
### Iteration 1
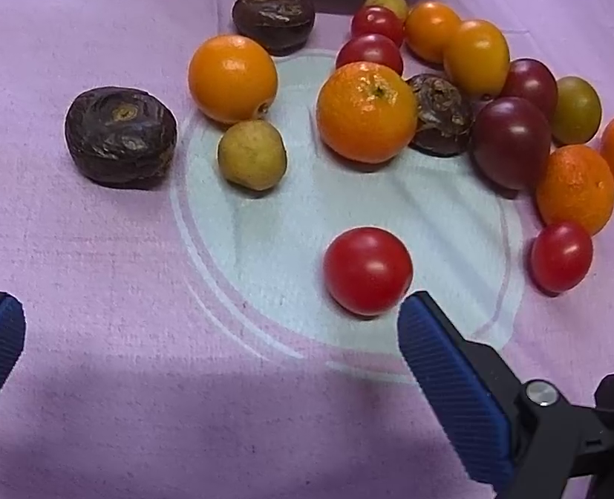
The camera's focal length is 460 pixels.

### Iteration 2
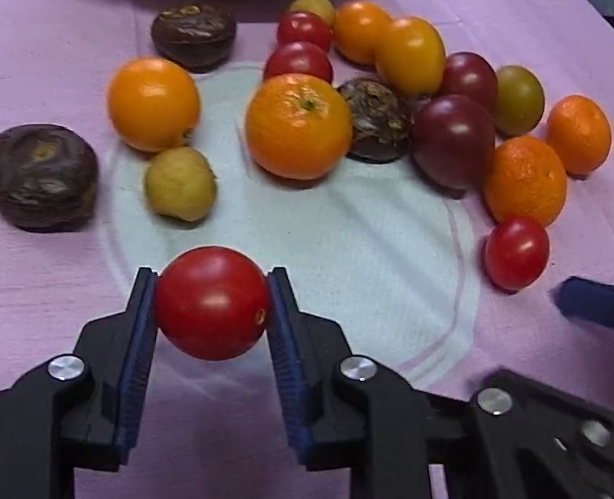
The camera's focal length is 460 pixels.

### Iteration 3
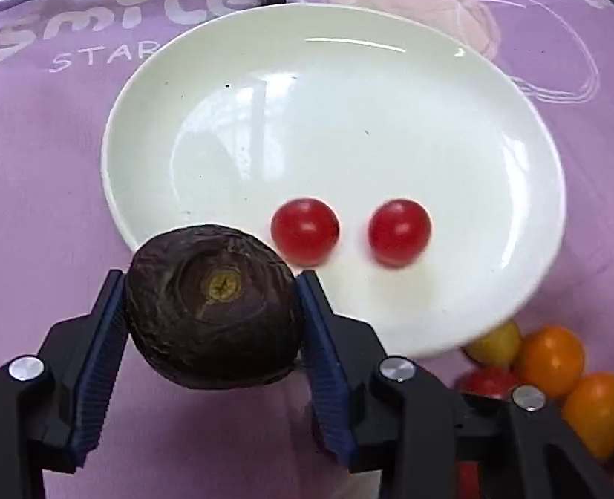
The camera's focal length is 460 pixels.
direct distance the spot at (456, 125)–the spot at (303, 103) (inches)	4.0
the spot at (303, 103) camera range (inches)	11.0
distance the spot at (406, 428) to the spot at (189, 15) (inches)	13.7
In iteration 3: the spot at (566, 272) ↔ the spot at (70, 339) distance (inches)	10.0
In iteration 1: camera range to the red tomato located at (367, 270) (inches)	5.8
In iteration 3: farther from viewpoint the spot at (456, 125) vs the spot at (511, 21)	spot at (511, 21)
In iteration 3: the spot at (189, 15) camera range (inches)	12.7
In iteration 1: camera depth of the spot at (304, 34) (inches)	8.4
